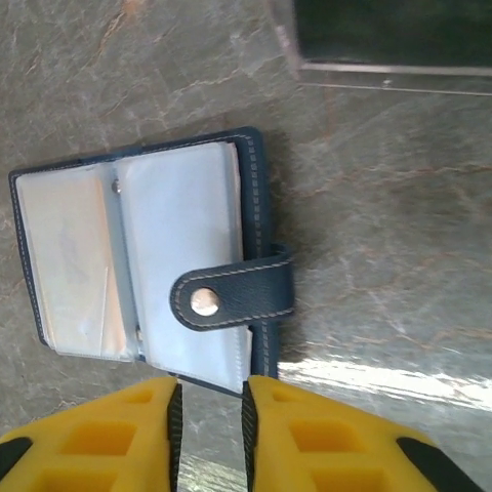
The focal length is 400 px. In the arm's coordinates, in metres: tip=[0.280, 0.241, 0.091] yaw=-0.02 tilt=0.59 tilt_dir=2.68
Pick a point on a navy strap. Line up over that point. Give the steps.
Navy strap: pixel (253, 289)
Going straight down, the gripper lands at: (288, 320)
Error right in the picture ≈ -0.010 m
Error up in the picture ≈ 0.012 m
Picture right, in the arm's axes = (cos(yaw), sin(yaw)) = (cos(-0.02), sin(-0.02)) = (1.000, -0.020)
Picture up, in the arm's axes = (-sin(yaw), cos(yaw)) = (0.020, 1.000)
Move = error right × picture right + error up × picture up = -0.010 × (1.000, -0.020) + 0.012 × (0.020, 1.000) = (-0.010, 0.012) m
Goal = tip + move = (0.280, 0.241) + (-0.010, 0.012) = (0.270, 0.253) m
Distance to move = √((-0.010)² + 0.012²) = 0.016 m
Lined up to begin with (within 0.02 m)? 0.016 < 0.02, so yes
